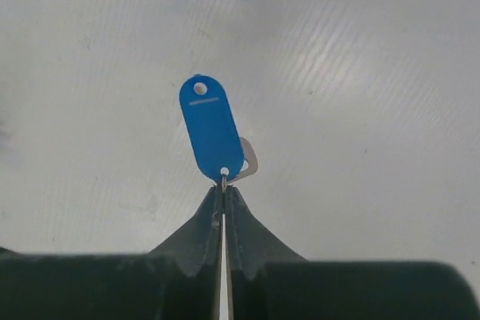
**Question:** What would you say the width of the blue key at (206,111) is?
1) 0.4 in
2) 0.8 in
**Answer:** 2

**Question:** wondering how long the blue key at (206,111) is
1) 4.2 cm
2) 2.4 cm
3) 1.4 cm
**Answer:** 1

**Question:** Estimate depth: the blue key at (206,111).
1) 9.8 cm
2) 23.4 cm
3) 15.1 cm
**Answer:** 3

